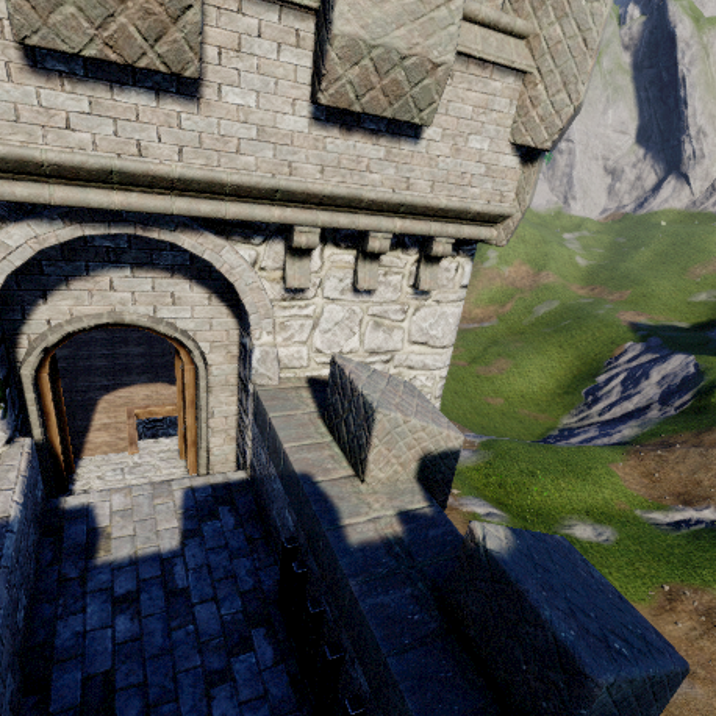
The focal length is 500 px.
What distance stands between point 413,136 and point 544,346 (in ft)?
165

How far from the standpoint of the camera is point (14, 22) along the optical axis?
430cm

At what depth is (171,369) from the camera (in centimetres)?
1174

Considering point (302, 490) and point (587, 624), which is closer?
point (587, 624)

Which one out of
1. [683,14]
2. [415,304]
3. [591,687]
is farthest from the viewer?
[683,14]

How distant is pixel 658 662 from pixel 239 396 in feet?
21.0

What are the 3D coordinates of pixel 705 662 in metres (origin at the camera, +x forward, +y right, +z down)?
(16.17, 12.48, 10.92)

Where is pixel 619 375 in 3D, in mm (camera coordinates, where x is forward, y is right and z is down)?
(43187, 23708, 1662)

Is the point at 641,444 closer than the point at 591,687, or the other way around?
the point at 591,687

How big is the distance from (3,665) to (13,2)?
5.25 meters

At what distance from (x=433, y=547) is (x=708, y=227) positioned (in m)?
82.4

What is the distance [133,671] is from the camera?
16.5 feet

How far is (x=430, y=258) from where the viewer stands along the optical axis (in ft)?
24.2

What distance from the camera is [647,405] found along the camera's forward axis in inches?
1488

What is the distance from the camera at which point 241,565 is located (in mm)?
6336

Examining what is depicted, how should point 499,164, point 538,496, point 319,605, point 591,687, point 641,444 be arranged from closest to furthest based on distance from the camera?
1. point 591,687
2. point 319,605
3. point 499,164
4. point 538,496
5. point 641,444

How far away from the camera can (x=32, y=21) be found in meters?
4.32

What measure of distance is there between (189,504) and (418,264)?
478 cm

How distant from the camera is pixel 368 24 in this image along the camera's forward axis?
16.4 ft

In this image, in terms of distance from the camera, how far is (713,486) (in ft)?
84.7

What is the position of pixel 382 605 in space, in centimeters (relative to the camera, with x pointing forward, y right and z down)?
(402, 21, 206)

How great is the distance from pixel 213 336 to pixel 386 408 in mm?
3547

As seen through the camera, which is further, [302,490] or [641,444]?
[641,444]
